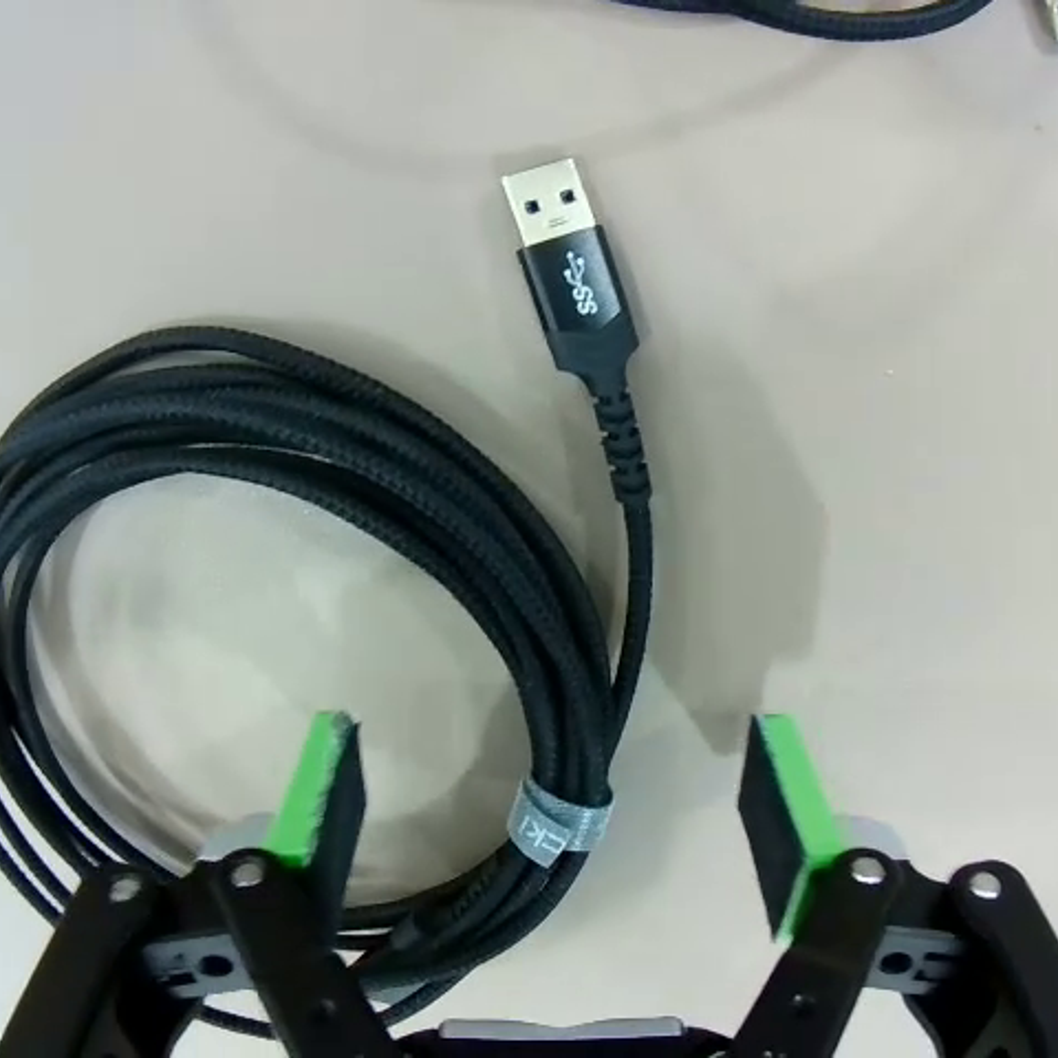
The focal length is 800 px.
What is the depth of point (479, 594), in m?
0.134
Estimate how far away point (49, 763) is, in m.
0.160
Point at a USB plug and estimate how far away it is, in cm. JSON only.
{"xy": [556, 221], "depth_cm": 12.2}
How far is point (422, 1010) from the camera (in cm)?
17.5
